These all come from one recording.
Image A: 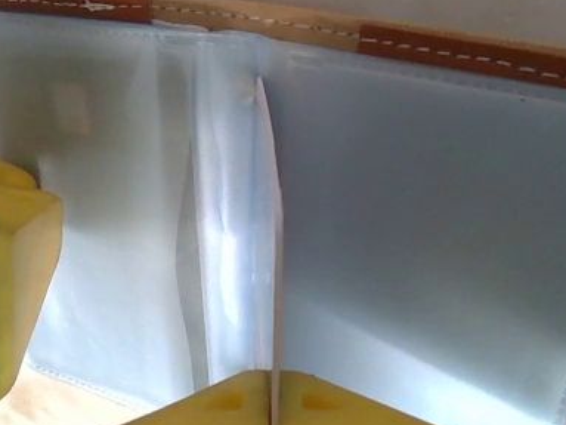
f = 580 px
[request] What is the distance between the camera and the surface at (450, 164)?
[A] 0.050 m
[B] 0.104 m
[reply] B
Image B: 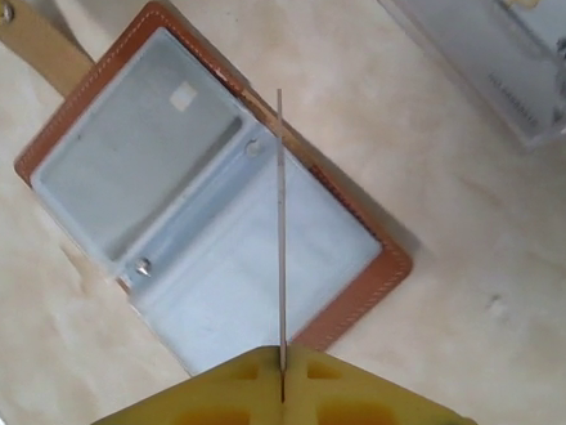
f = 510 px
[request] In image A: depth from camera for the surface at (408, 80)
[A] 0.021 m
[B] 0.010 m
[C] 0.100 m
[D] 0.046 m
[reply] C
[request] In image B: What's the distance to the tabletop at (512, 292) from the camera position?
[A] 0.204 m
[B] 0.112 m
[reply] A
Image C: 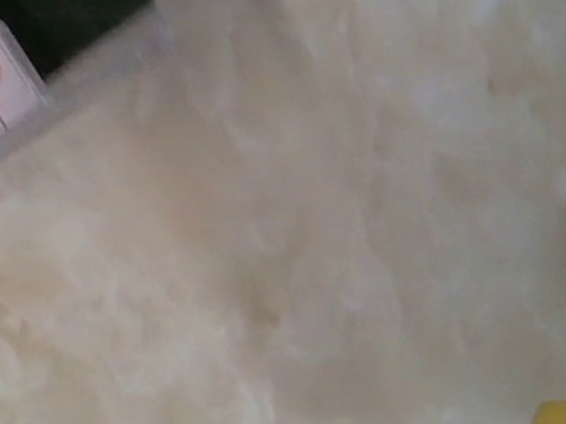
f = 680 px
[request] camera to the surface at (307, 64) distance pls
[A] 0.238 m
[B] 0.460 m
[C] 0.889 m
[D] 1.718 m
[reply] A
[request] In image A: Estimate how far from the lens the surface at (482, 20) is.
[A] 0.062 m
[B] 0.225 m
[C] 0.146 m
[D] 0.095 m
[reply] D
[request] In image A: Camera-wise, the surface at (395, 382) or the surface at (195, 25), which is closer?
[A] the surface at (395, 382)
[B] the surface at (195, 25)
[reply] B
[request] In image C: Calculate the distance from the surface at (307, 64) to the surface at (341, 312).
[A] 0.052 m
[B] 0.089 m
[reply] B
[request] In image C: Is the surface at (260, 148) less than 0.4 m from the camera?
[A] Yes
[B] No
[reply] A
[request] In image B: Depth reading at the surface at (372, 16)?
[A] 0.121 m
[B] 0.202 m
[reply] B
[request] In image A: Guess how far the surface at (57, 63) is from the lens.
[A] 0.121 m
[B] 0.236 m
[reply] A
